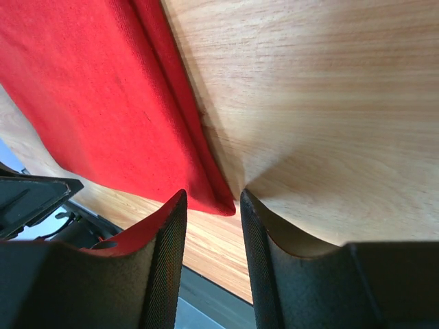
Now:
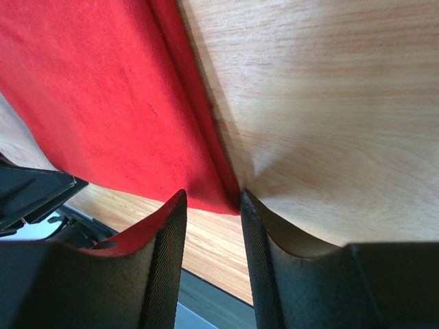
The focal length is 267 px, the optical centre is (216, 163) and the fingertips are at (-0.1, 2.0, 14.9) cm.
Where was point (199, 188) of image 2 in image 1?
[191, 191]
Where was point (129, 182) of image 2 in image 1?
[129, 183]
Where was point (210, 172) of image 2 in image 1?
[201, 176]
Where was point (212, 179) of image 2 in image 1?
[202, 182]
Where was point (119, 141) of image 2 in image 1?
[117, 144]
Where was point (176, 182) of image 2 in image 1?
[171, 184]
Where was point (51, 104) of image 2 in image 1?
[56, 108]
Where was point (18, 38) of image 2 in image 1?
[23, 47]
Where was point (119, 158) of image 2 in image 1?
[119, 160]
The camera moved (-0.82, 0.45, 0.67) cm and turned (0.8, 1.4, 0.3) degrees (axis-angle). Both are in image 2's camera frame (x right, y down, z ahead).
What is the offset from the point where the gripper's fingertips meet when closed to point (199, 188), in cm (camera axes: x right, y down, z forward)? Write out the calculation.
In image 1: (191, 191)
Lens distortion: small
With the camera's turn undone = (191, 191) rotated by (-0.8, -1.4, -0.3) degrees = (185, 195)
Disparity in x = 185 - 199 = -14 px
Pixels from centre = 185 - 216 = -31 px
Depth = (focal length · move right - pixels from centre · move ahead) / disparity = (267 · (-0.82) - (-31) · 0.67) / (-14) = (-218.94 - (-20.77)) / (-14) = -198.17 / (-14) = 14.2 cm
Right of the camera = (x - centre x) · depth / focal length = (199 - 216) · 14.2 / 267 = -0.9 cm
Down from the camera = (y - centre y) · depth / focal length = (188 - 163) · 14.2 / 267 = 1.3 cm
Offset = (right, down, depth) - fingertips = (-0.9, 1.3, 14.2) - (-0.1, 2.0, 14.9) = (-0.8, -0.7, -0.7) cm
If I closed now, would that point be between the fingertips? maybe
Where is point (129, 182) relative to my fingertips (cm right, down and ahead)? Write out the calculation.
In image 1: (129, 183)
Lens distortion: small
With the camera's turn undone = (129, 183) rotated by (-0.8, -1.4, -0.3) degrees = (122, 187)
Disparity in x = 122 - 129 = -7 px, too small to triangulate
Depth ≈ 18.9 cm
Right of the camera = (x - centre x) · depth / focal length = (129 - 216) · 18.9 / 267 = -6.2 cm
Down from the camera = (y - centre y) · depth / focal length = (182 - 163) · 18.9 / 267 = 1.3 cm
Offset = (right, down, depth) - fingertips = (-6.2, 1.3, 18.9) - (-0.1, 2.0, 14.9) = (-6.1, -0.7, 4.0) cm
If I closed now, would that point be between the fingertips? no
